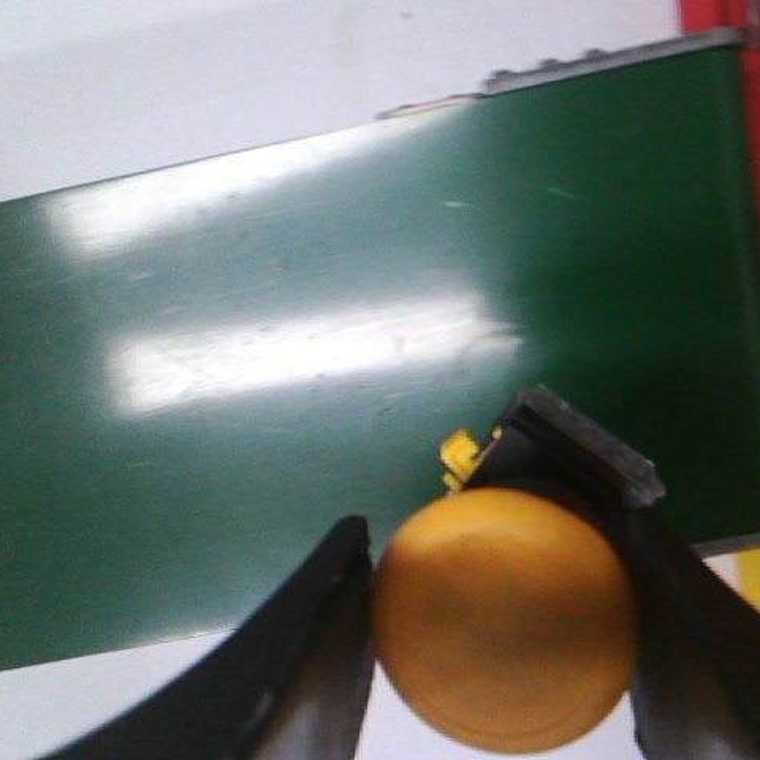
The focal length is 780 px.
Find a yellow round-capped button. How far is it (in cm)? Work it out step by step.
Pixel: (502, 610)
Edge pixels: (372, 619), (635, 619)
Apparent size = 635 − 372 = 263 px
Real size ≈ 3.3 cm
Distance = focal length × real size / apparent size = 780 × 3.3 / 263 = 9.8 cm
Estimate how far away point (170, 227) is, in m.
0.247
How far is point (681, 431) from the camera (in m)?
0.241
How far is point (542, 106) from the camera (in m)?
0.237
